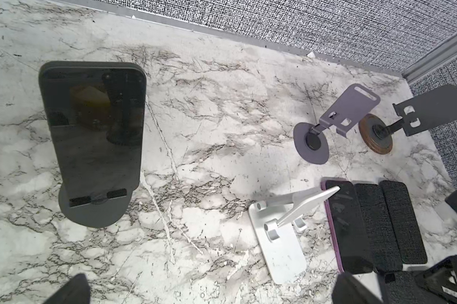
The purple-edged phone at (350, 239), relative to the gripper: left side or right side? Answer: right
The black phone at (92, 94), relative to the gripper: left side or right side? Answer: left
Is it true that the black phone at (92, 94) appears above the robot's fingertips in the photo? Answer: yes
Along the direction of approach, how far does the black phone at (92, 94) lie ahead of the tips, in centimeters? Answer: 12 centimeters
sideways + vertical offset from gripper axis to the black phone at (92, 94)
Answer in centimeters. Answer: left by 9 centimeters; up by 4 centimeters
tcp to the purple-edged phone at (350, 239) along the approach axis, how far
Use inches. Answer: 10 inches
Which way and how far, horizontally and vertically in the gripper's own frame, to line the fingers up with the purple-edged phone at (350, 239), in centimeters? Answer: right by 24 centimeters; down by 23 centimeters
